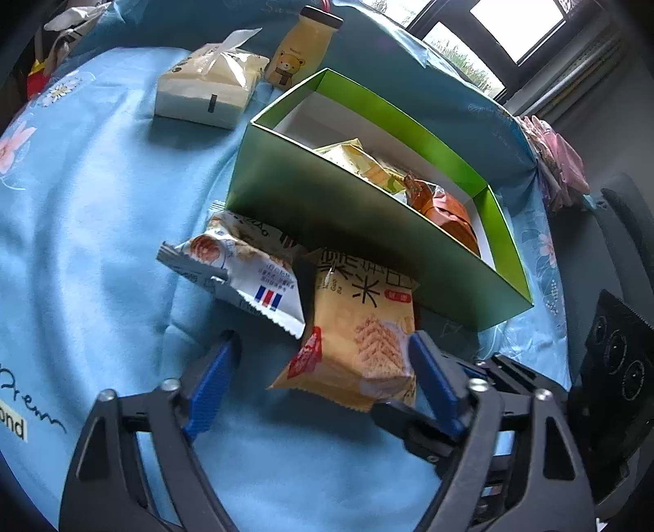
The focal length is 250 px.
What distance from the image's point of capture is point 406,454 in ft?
0.42

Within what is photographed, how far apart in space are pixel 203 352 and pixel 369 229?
114 millimetres

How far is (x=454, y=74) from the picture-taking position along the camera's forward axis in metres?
0.38

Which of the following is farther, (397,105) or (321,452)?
(397,105)

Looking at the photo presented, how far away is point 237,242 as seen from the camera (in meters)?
0.10

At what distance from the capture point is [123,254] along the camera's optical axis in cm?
10.5

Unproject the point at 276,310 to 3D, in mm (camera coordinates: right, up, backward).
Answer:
(-23, -19, -106)

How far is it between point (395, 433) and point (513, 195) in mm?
696

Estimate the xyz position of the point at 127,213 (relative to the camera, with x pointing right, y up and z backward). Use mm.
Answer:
(-124, 34, -116)

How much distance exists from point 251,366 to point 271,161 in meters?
0.11

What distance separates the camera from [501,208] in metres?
0.49

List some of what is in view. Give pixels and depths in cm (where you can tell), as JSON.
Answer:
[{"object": "yellow snack packet", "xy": [360, 327], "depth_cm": 12.0}, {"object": "blue floral cloth", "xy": [102, 246]}, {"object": "green box", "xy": [327, 205], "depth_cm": 13.4}, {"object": "tissue pack", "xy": [209, 86], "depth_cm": 15.1}, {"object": "white-and-grey snack packet", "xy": [241, 278], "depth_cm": 10.3}, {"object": "bear-printed bottle", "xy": [299, 53], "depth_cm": 24.3}]

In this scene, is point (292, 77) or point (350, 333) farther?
point (292, 77)

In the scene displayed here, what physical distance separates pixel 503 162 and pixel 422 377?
2.163 feet

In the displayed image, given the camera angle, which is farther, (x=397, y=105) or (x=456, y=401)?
(x=397, y=105)

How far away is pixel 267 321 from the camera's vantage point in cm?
13.5

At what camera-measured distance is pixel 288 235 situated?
0.16 metres

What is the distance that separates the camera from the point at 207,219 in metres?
0.14
